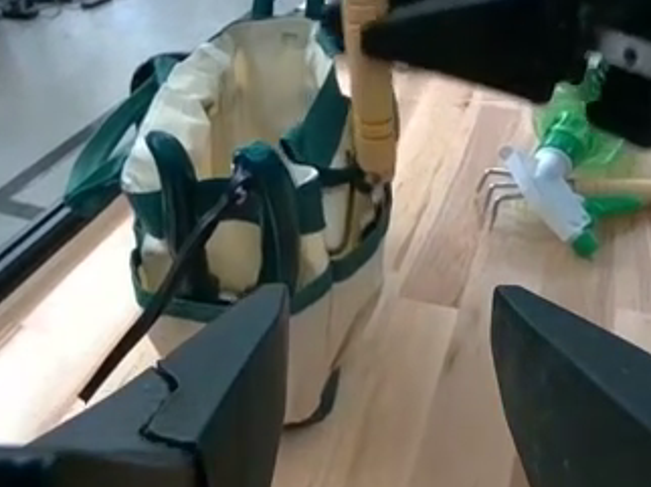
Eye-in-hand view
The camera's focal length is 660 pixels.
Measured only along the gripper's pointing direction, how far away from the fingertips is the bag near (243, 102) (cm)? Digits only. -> 31
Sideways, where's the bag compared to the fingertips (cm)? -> left 7
